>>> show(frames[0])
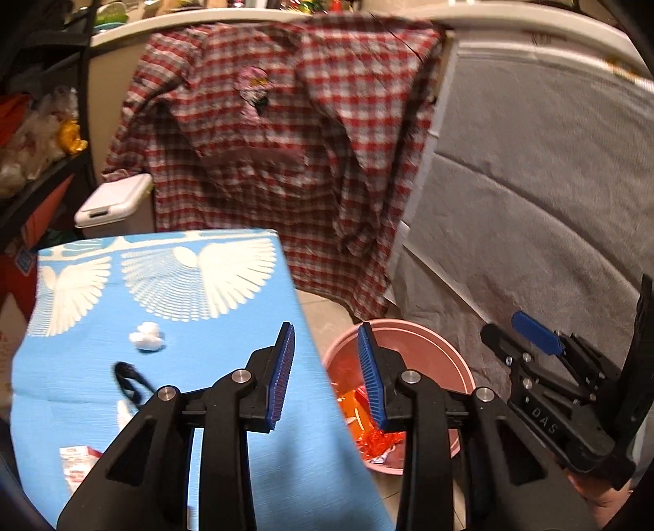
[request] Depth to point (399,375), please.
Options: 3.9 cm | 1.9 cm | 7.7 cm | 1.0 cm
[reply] 7.7 cm
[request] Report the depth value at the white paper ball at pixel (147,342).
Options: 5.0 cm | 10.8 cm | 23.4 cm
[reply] 23.4 cm
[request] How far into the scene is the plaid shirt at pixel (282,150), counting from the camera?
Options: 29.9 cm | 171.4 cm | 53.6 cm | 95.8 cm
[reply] 53.6 cm
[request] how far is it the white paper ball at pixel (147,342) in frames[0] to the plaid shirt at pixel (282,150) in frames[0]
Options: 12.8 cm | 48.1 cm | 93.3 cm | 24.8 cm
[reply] 48.1 cm
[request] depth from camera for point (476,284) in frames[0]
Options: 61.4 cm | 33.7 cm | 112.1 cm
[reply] 33.7 cm
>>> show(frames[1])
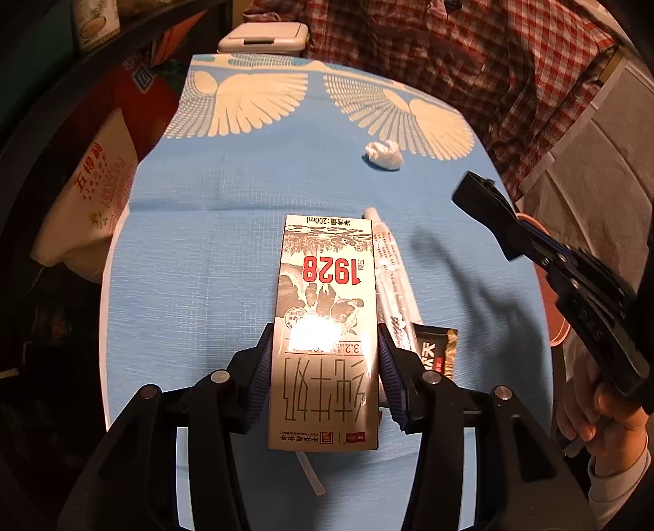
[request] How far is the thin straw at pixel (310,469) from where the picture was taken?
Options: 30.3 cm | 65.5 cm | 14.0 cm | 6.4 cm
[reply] 14.0 cm
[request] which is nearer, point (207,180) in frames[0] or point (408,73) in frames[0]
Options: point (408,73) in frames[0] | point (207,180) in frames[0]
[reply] point (408,73) in frames[0]
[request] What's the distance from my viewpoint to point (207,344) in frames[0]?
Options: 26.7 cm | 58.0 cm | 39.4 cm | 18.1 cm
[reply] 26.7 cm
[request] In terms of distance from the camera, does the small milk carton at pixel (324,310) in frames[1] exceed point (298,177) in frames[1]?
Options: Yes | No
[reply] No
